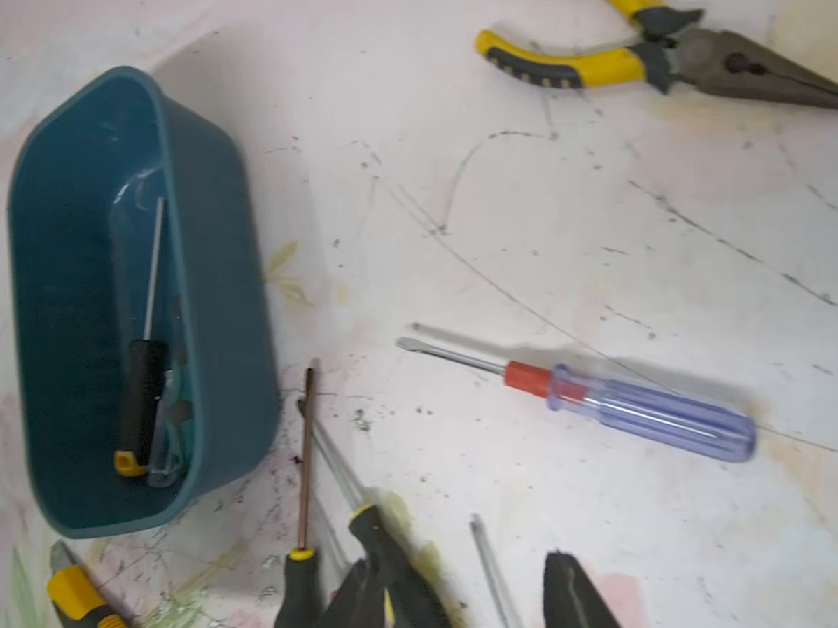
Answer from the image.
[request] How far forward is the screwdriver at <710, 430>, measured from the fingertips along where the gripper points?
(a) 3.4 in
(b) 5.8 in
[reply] a
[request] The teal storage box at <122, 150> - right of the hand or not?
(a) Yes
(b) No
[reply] b
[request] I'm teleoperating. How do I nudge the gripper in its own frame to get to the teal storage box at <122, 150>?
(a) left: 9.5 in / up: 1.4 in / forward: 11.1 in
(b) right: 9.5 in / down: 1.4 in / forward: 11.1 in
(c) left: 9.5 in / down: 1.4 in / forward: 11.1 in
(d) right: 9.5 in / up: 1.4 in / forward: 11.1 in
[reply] a
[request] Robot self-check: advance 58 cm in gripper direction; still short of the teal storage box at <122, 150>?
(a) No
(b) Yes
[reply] a
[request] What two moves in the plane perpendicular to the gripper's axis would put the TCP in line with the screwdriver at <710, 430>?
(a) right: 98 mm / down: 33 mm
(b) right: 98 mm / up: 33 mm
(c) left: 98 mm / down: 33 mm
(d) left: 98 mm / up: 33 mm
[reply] a
